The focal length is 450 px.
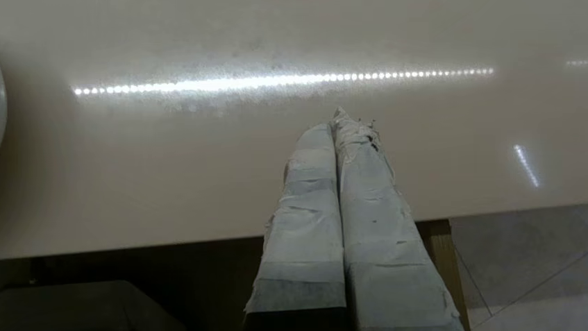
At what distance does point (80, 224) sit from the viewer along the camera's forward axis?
238 mm

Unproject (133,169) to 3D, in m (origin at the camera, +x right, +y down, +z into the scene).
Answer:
(-0.087, 0.002, 0.243)

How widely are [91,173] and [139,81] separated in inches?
2.23

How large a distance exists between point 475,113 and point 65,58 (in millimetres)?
239

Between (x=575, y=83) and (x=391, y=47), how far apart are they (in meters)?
0.122

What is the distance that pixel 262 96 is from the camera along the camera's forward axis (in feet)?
0.837

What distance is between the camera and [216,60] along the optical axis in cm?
25.4

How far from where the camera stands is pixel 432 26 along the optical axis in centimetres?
27.2

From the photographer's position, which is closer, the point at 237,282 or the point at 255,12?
the point at 255,12

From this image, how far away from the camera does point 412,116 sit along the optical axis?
10.42 inches

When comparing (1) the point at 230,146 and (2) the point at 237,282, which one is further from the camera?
(2) the point at 237,282

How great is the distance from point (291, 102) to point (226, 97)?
0.037 metres

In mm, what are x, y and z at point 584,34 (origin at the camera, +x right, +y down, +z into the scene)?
(188, -85, 284)

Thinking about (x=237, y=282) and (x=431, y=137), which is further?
(x=237, y=282)

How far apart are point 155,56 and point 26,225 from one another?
0.113 metres

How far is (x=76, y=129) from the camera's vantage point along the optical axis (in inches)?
9.52

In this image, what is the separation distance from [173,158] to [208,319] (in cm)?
87.0

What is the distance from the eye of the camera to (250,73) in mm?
255

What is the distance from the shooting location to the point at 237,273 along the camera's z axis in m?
1.023

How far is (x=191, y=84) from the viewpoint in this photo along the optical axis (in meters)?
0.251

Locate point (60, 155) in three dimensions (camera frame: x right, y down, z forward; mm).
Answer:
(-125, -6, 240)
